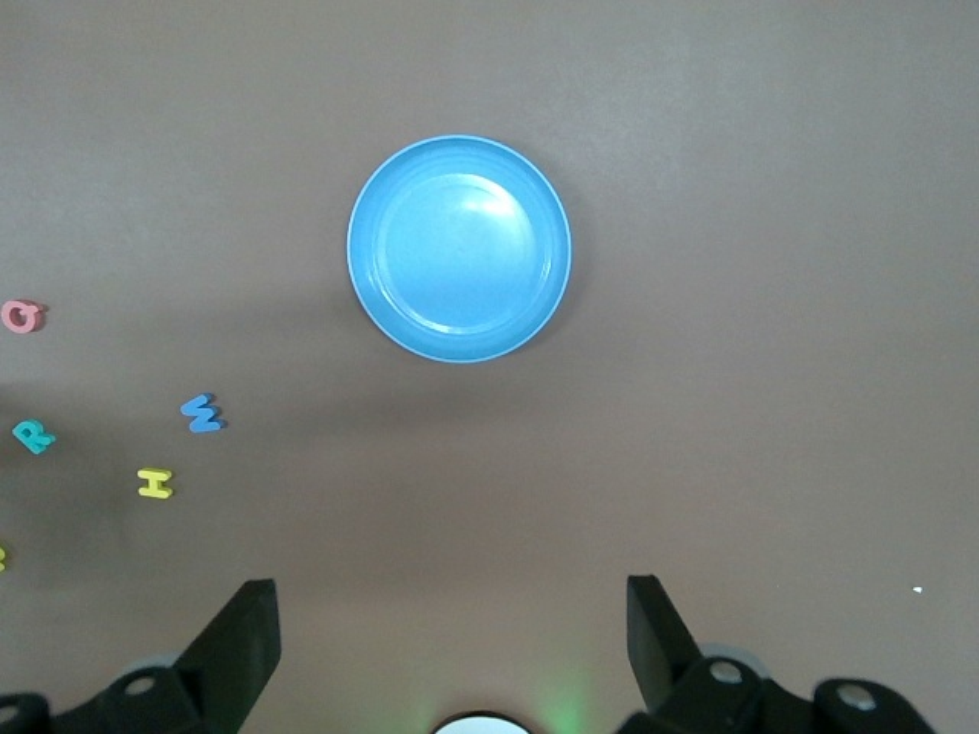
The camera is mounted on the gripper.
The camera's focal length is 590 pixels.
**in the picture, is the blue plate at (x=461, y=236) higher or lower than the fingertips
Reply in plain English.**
The blue plate at (x=461, y=236) is higher in the picture.

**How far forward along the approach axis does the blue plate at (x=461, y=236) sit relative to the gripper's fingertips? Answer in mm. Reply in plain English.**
Projected onto the approach axis, the distance from the fingertips to the blue plate comes to 388 millimetres.

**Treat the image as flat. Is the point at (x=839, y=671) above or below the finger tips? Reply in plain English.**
In the image, the point at (x=839, y=671) is below the finger tips.

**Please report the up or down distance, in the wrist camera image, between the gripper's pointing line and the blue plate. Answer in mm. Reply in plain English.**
From the hand camera's perspective, the blue plate is offset from the gripper centerline by 136 millimetres up.

